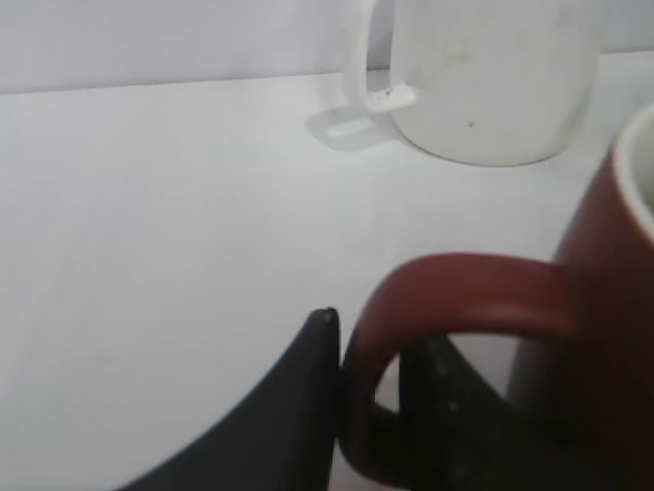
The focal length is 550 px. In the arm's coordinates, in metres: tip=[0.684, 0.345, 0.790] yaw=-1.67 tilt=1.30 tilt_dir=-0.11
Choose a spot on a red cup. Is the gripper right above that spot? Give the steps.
Red cup: at (636, 325)
Where the gripper would land: (366, 427)
Gap right in the image ≈ 0.035 m
Gap up in the image ≈ -0.025 m (as if seen from straight overhead; perspective puts the point's pixel above the landing spot)
Image right, in the arm's axes = (cos(yaw), sin(yaw)) = (cos(-1.67), sin(-1.67)) = (-0.099, -0.995)
Image up, in the arm's axes = (-sin(yaw), cos(yaw)) = (0.995, -0.099)
Move = gap right × image right + gap up × image up = 0.035 × (-0.099, -0.995) + (-0.025) × (0.995, -0.099) = (-0.028, -0.032) m
New position = tip + move = (0.684, 0.345) + (-0.028, -0.032) = (0.656, 0.313) m
Distance to move = √((-0.028)² + (-0.032)²) = 0.043 m
Lined up (within 0.02 m)? 0.043 ≥ 0.02, so no
